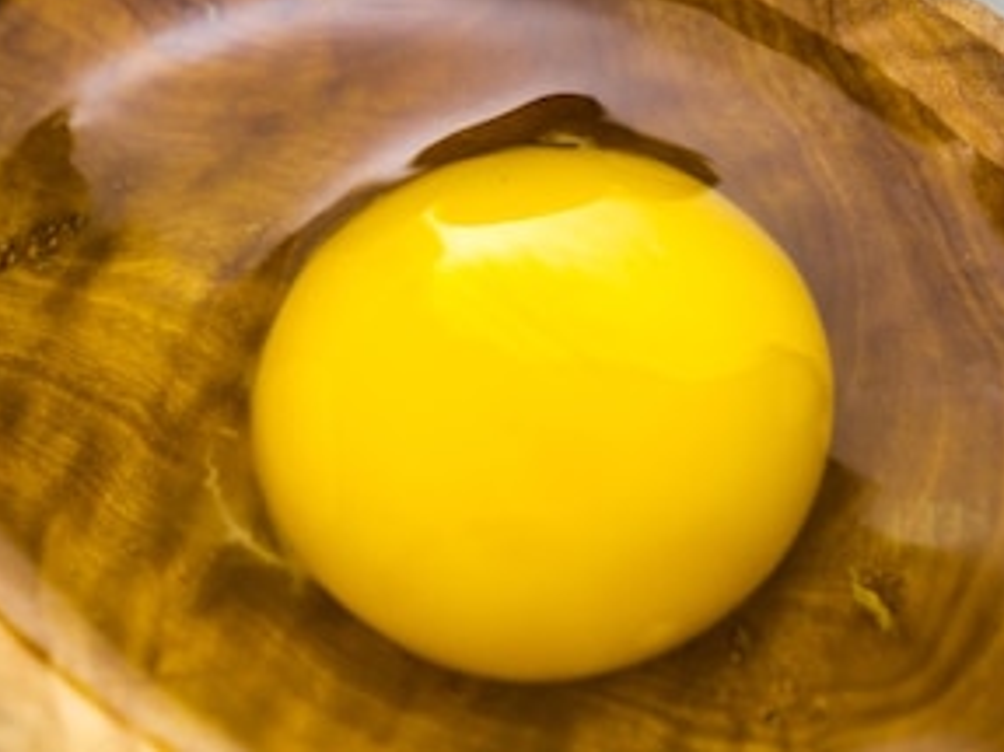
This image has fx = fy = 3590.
What's the depth of the raw egg at (540,410) in this frame? A rough figure will do. Tell me briefly.

About 10 inches.

What's the depth to the spot at (96,82)? A rough figure will do. Tell me briefly.

The camera is 11 inches from the spot at (96,82).

what depth is the spot at (446,211) at
A rough figure will do. Tell me briefly.

The spot at (446,211) sits about 10 inches away.

what is distance of the spot at (337,8) to the camera
A rough figure will do. Tell me briefly.

Close to 11 inches.

Not the pixel distance, the real one: how far is the spot at (96,82) from the raw egg at (540,410)? A rough figure will do. Tell me briefly.

Roughly 2 inches in a straight line.

